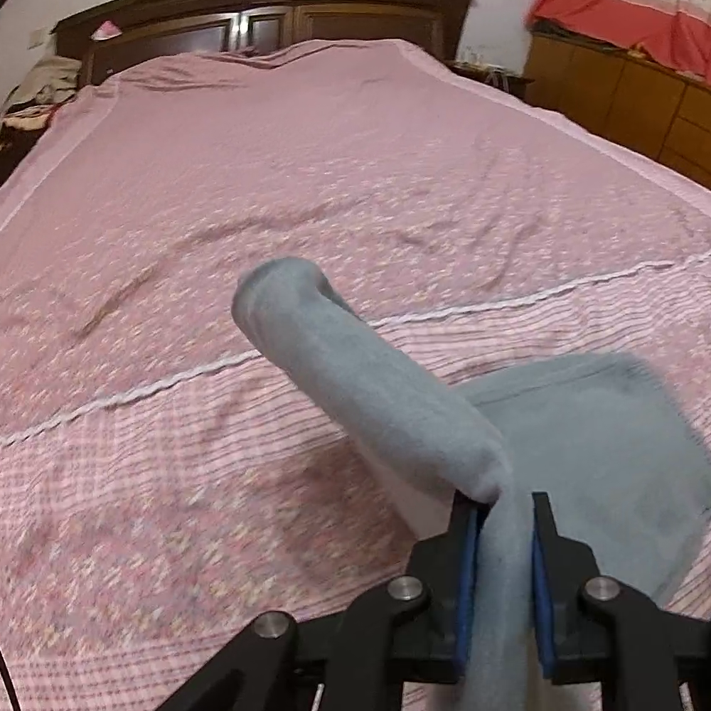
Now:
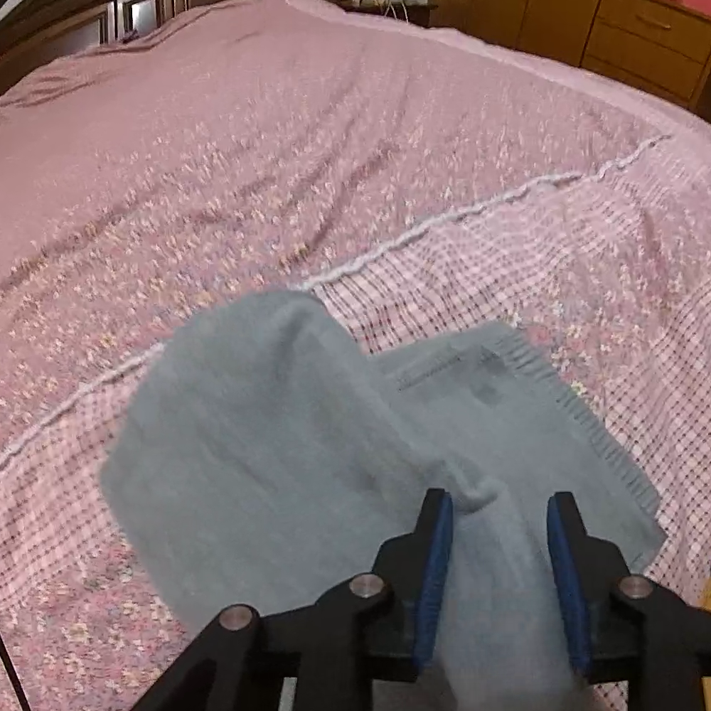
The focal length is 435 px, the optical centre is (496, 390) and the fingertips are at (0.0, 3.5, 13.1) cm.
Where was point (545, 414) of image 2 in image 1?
[659, 409]
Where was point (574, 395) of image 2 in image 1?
[676, 402]
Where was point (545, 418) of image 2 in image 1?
[659, 412]
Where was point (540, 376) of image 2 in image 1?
[657, 387]
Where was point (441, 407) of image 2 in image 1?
[591, 395]
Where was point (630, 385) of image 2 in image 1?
[703, 410]
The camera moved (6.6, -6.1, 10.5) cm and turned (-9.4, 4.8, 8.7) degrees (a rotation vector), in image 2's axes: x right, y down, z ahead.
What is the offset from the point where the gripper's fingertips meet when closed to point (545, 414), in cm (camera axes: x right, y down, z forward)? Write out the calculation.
Same point in image 1: (659, 409)
Lens distortion: small
Corrected for the turn = (659, 409) rotated by (9.4, -4.8, -8.7) degrees = (616, 316)
Parallax in y = 316 - 414 = -98 px
Pixels from centre = 316 - 390 = -74 px
Depth = (focal length * move down - pixels from centre * move ahead) / parallax = (435 * (-6.1) - (-74) * 10.5) / (-98) = (-2653.5 - (-777)) / (-98) = -1876.5 / (-98) = 19.1 cm
Right of the camera = (x - centre x) * depth / focal length = (545 - 496) * 19.1 / 435 = 2.2 cm
Down from the camera = (y - centre y) * depth / focal length = (414 - 390) * 19.1 / 435 = 1.1 cm
From the fingertips = (right, down, depth) - fingertips = (2.2, 1.1, 19.1) - (0.0, 3.5, 13.1) = (2.2, -2.4, 6.0) cm
If I closed now, would that point be between the fingertips? no
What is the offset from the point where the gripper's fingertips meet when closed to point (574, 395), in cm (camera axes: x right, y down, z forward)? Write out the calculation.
Same point in image 1: (676, 402)
Lens distortion: small
Corrected for the turn = (676, 402) rotated by (9.4, -4.8, -8.7) degrees = (631, 307)
Parallax in y = 307 - 395 = -88 px
Pixels from centre = 307 - 390 = -83 px
Depth = (focal length * move down - pixels from centre * move ahead) / parallax = (435 * (-6.1) - (-83) * 10.5) / (-88) = (-2653.5 - (-871.5)) / (-88) = -1782 / (-88) = 20.2 cm
Right of the camera = (x - centre x) * depth / focal length = (574 - 496) * 20.2 / 435 = 3.6 cm
Down from the camera = (y - centre y) * depth / focal length = (395 - 390) * 20.2 / 435 = 0.2 cm
From the fingertips = (right, down, depth) - fingertips = (3.6, 0.2, 20.2) - (0.0, 3.5, 13.1) = (3.6, -3.3, 7.1) cm
If I closed now, would that point be between the fingertips? no
